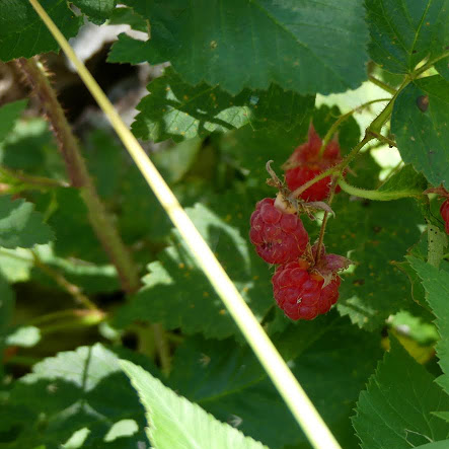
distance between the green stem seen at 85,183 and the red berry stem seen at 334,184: 10 centimeters.
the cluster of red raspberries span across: 2 centimeters.
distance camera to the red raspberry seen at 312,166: 22 centimeters.
